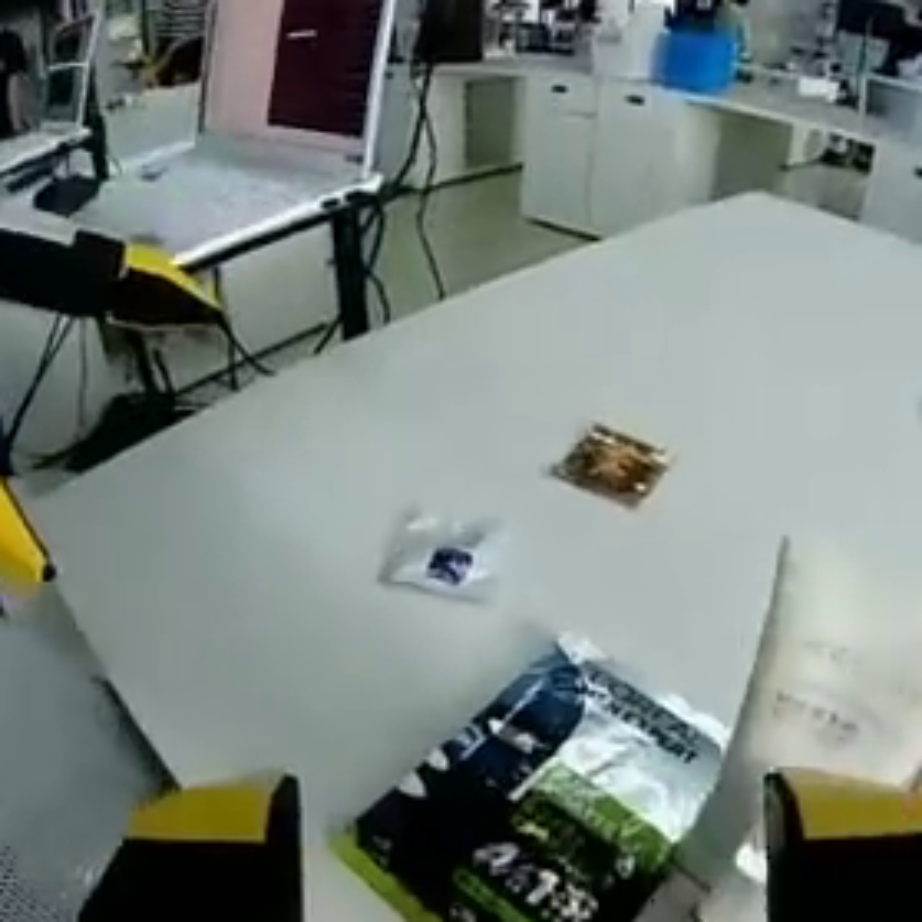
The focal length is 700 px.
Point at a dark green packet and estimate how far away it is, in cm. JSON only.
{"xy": [540, 824], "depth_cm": 25.8}
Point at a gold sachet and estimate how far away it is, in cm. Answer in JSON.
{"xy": [613, 464], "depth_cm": 46.3}
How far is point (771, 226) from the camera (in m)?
0.941
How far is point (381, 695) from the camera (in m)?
0.311
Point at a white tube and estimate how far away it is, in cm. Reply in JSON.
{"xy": [811, 708], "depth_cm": 14.7}
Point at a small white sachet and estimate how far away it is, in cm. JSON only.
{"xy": [441, 560], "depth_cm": 38.5}
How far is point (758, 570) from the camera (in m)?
0.386
